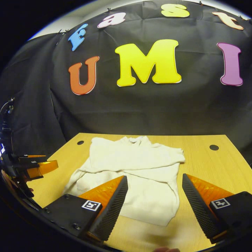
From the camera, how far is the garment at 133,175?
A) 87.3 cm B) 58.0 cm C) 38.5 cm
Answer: C
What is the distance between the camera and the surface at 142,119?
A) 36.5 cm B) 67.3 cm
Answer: B
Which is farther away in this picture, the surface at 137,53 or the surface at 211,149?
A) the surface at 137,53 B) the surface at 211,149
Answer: A
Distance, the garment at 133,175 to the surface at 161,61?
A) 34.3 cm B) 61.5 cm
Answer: B
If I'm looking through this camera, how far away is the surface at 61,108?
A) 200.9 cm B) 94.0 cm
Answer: B
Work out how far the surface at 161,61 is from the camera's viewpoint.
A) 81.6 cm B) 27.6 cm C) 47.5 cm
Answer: C
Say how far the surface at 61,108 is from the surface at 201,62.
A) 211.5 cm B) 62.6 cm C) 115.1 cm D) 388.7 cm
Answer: C
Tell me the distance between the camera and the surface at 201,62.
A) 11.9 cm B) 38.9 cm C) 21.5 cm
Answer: B
